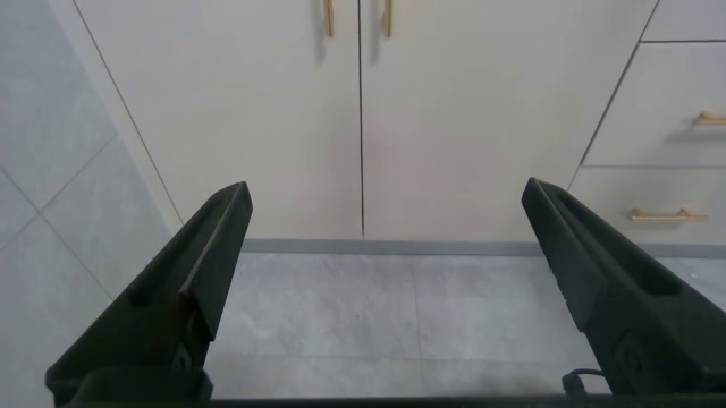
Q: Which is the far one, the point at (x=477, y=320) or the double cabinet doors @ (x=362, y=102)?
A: The point at (x=477, y=320)
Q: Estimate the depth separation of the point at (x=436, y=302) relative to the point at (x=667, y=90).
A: 29.2 cm
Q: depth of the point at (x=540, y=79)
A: 59.3 cm
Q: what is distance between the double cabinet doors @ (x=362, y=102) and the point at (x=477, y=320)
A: 56.9 cm
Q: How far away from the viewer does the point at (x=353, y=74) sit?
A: 59.2 cm
